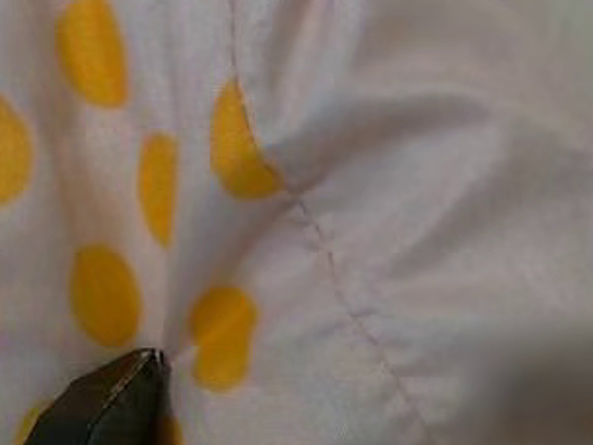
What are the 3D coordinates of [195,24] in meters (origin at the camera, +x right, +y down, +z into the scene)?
(-0.013, -0.027, 0.108)

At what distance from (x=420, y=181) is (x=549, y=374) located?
2.7 cm

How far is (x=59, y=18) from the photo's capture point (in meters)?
0.12

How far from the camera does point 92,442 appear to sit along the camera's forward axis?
83mm

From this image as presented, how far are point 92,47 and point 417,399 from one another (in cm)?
6.9

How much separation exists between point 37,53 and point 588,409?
0.09 m

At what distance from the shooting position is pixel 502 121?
98 mm

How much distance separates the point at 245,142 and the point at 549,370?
46 mm

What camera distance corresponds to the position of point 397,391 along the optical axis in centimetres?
8.3

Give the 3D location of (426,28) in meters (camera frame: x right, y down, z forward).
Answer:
(0.017, -0.025, 0.104)

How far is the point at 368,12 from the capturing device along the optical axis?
0.10m

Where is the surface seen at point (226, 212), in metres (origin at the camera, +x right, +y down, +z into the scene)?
(-0.009, -0.001, 0.098)

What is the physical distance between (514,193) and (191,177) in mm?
40

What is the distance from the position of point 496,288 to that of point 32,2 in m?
0.08

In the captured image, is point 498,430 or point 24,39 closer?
point 498,430

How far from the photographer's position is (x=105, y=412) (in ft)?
0.29

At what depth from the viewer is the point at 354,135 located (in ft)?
0.32

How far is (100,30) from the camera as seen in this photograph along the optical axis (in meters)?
0.12

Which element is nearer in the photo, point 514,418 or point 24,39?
point 514,418

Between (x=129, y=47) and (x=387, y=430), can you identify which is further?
(x=129, y=47)

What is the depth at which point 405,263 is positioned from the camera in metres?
0.09
